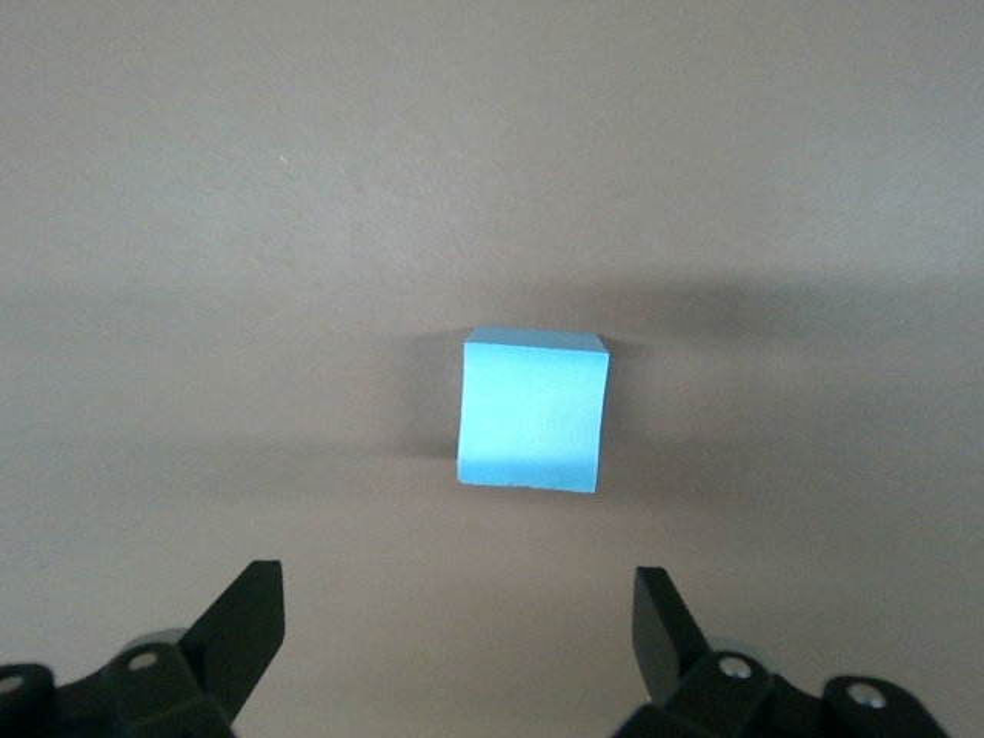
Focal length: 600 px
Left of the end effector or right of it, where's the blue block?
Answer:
right
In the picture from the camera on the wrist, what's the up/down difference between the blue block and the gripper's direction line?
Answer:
5.2cm up
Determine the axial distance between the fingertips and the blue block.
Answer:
8.5cm
